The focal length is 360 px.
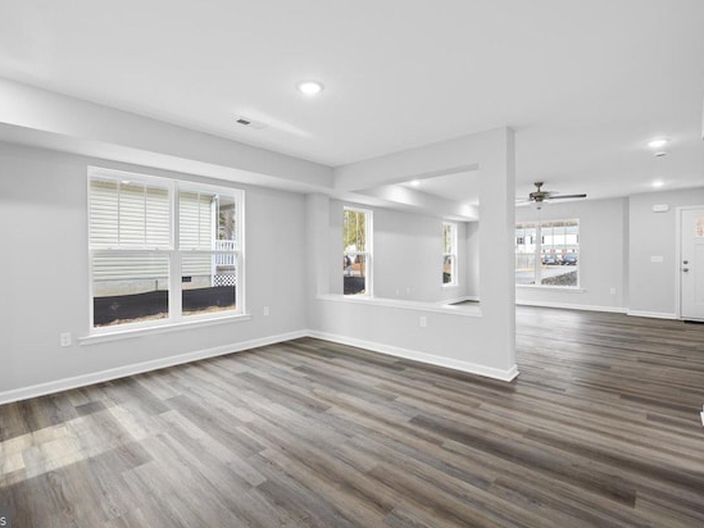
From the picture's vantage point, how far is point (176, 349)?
164 inches

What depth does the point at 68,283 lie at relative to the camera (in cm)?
335

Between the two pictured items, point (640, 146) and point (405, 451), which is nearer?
point (405, 451)

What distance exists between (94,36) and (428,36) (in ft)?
6.54

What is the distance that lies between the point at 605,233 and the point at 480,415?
7447 millimetres

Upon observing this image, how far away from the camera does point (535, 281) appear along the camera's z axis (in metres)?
9.42

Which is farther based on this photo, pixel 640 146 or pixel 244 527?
pixel 640 146

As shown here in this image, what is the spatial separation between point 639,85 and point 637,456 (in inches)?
105

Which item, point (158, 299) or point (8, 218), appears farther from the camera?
point (158, 299)

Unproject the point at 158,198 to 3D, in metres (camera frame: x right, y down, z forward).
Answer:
(-2.26, -0.77, 4.11)

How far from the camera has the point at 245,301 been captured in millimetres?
4902

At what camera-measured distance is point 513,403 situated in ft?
10.5

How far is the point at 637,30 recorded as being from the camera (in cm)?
217

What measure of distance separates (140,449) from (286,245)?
136 inches

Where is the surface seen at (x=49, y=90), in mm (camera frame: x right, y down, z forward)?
(-2362, -1354, 2706)

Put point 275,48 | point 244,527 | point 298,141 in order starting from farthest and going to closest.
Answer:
point 298,141
point 275,48
point 244,527

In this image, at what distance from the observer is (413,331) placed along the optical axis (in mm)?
4495

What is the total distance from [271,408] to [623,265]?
27.9 feet

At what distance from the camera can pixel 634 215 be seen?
25.7 feet

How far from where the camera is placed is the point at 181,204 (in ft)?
14.2

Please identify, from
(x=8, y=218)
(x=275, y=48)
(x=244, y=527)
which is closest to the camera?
(x=244, y=527)

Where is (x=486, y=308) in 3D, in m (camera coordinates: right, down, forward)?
(1.38, 0.46, 3.84)

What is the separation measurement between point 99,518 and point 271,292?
3592 millimetres
